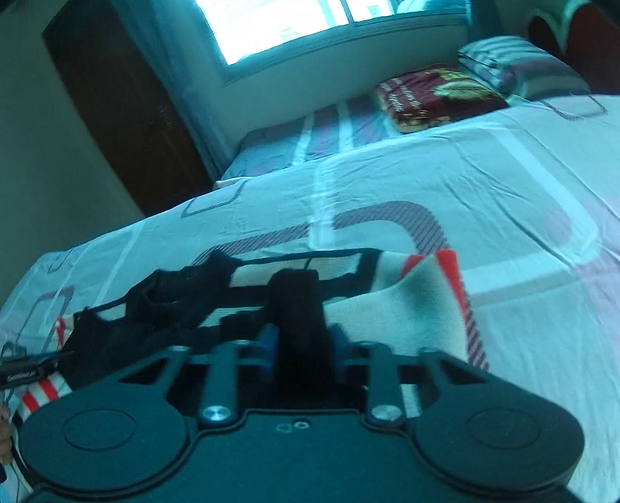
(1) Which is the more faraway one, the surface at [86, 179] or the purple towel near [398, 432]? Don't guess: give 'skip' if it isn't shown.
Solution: skip
(2) is the surface at [102, 209] closer than 4 m to the camera
Return a boolean.
Solution: true
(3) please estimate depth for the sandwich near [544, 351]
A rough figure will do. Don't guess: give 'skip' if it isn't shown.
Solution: skip
(4) Locate a patterned sheet with one point. Don't guess: give 'skip' if it isn't shown.
Solution: [464, 185]
